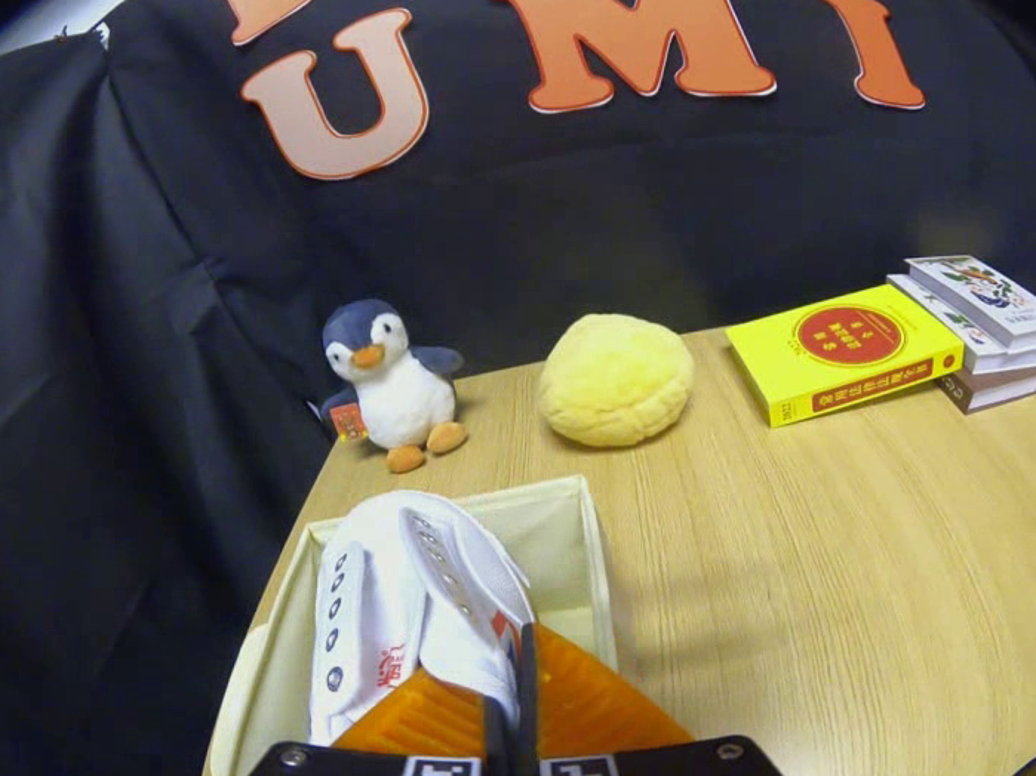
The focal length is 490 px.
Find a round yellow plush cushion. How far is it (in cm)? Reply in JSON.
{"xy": [615, 378], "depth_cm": 46.6}
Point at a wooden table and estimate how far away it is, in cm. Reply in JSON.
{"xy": [878, 590], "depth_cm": 29.2}
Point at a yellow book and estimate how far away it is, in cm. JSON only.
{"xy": [842, 351], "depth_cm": 45.7}
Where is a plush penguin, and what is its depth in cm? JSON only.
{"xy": [394, 381], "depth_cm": 55.4}
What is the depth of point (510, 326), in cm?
78.6
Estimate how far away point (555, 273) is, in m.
0.706
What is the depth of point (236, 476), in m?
0.848
